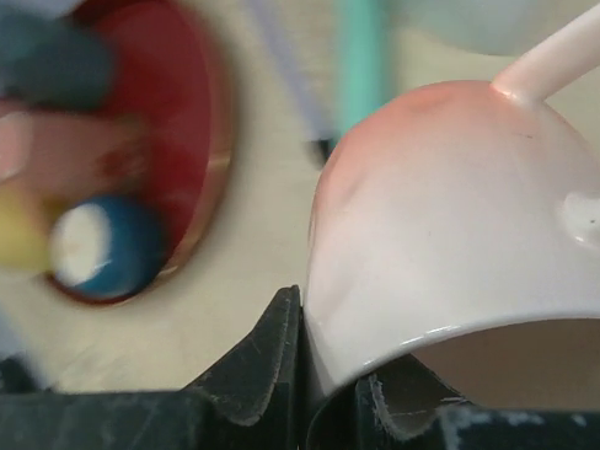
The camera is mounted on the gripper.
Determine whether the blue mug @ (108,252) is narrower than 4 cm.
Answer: No
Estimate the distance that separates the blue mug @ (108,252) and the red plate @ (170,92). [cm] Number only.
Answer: 15.3
